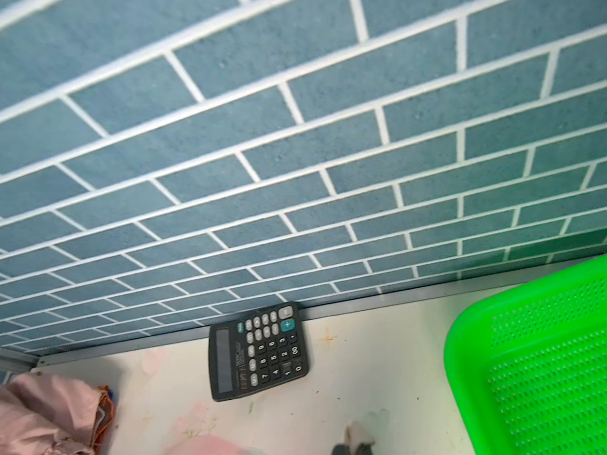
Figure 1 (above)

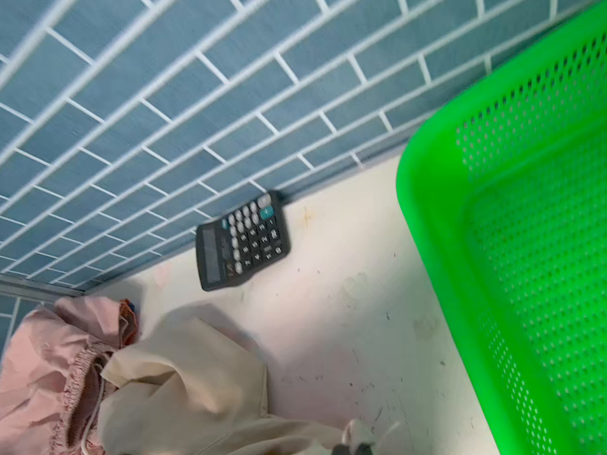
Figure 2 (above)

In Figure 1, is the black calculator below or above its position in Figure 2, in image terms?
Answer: below
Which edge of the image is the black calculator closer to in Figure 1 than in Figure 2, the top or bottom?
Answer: bottom
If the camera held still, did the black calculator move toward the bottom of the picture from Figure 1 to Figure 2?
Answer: no
